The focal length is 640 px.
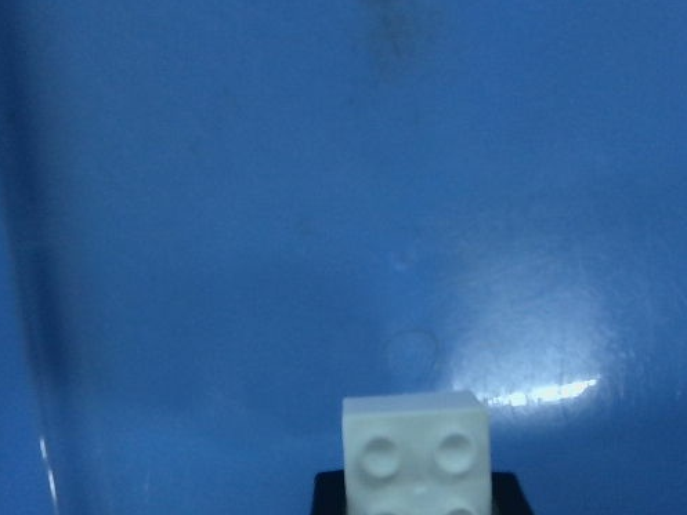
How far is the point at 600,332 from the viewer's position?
0.585 ft

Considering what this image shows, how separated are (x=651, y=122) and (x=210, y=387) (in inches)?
5.58

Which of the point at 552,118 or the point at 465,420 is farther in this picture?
the point at 552,118

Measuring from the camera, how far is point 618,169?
175mm

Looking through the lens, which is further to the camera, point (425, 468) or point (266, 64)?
point (266, 64)

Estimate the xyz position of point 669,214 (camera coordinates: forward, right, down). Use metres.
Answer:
(0.177, 0.092, -0.012)

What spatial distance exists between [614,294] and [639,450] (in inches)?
1.87

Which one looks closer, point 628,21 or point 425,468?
point 425,468

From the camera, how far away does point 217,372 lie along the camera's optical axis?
17.4cm

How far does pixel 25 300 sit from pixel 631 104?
0.170 meters

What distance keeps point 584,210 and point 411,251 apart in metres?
0.050

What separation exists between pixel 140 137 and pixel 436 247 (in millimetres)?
83

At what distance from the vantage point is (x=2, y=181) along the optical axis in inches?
6.57

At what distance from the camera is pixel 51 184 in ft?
0.555

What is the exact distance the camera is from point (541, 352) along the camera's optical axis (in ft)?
0.584

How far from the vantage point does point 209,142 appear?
17.0cm

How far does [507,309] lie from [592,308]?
25 millimetres

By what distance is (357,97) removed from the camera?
6.74 inches

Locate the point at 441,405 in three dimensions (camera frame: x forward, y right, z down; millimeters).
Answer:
(142, 22, 33)

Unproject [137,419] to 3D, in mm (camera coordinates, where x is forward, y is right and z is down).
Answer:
(174, -55, 44)

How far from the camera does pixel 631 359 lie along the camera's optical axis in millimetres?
180
